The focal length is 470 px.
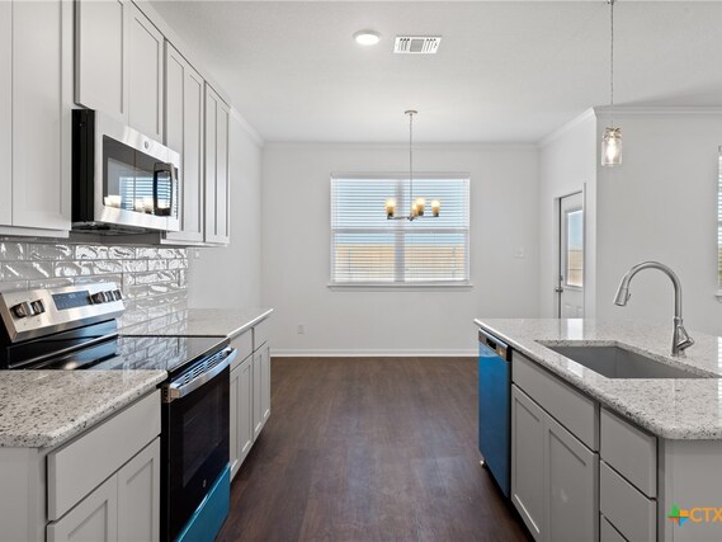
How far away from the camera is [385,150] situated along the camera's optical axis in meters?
6.06

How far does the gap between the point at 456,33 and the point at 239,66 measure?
1.62m

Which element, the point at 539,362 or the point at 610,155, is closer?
the point at 539,362

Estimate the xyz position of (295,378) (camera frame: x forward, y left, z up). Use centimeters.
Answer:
(501, 69, -113)

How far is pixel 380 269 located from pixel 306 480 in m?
3.64

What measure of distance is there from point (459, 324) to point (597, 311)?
1.85m

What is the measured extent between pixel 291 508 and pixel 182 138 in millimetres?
2032

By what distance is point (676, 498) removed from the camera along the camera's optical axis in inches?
43.4

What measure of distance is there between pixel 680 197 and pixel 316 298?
13.6 ft

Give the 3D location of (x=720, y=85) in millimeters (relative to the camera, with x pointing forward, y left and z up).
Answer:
(4009, -3073, 1585)

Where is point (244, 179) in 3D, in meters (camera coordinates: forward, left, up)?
(5.23, 1.28, 1.00)

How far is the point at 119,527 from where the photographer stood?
1.31m

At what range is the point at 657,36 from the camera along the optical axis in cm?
307

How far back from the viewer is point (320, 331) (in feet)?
20.1

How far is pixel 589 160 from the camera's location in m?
4.69

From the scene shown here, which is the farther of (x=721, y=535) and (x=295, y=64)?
(x=295, y=64)

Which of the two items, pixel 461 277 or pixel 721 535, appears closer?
pixel 721 535

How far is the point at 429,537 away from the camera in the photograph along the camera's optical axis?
219 centimetres

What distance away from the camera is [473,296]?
20.0 feet

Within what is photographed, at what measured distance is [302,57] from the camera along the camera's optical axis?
3.40 metres

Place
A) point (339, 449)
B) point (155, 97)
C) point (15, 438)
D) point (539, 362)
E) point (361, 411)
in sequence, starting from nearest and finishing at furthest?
1. point (15, 438)
2. point (539, 362)
3. point (155, 97)
4. point (339, 449)
5. point (361, 411)

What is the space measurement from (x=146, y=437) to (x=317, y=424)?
2323 millimetres

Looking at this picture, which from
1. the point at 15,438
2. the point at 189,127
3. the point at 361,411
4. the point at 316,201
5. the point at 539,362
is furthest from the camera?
the point at 316,201
